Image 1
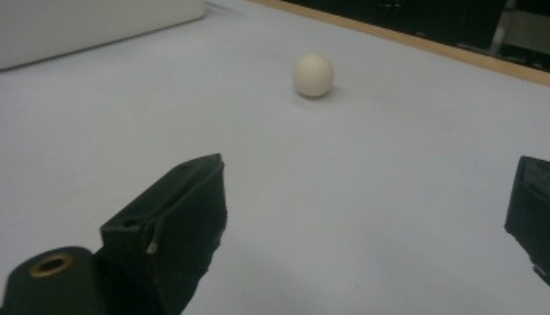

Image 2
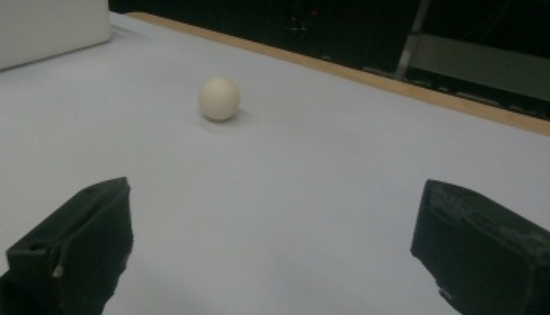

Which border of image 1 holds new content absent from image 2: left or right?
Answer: left
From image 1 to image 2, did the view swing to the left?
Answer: no
